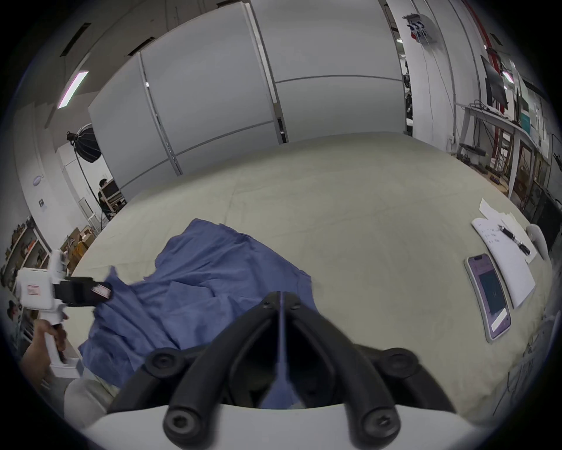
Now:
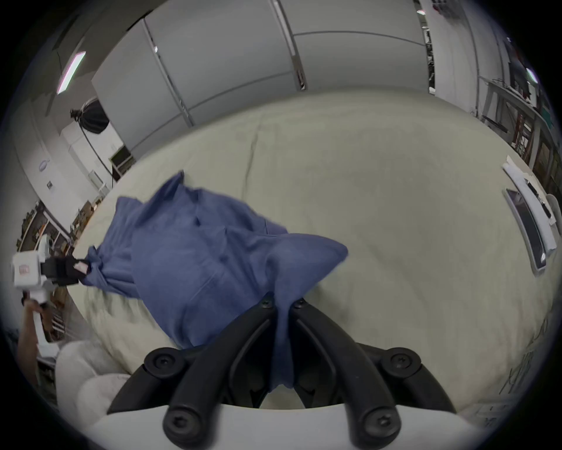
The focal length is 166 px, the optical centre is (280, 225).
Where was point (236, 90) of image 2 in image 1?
[221, 139]
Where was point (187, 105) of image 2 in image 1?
[174, 150]
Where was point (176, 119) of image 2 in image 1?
[164, 163]
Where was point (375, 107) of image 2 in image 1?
[343, 175]
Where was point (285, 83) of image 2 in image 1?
[267, 134]
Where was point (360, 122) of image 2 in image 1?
[321, 203]
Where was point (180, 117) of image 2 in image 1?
[168, 161]
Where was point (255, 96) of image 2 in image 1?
[239, 146]
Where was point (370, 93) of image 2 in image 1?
[343, 149]
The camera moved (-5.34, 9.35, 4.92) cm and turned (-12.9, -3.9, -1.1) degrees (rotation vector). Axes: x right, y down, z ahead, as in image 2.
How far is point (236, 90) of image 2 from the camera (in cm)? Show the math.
Match in image 1: (221, 139)
Lens distortion: too large to triangulate
Depth by eye ≈ 99.9 cm
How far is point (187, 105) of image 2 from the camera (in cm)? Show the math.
Match in image 1: (174, 150)
Lens distortion: too large to triangulate
Depth by eye ≈ 104.7 cm
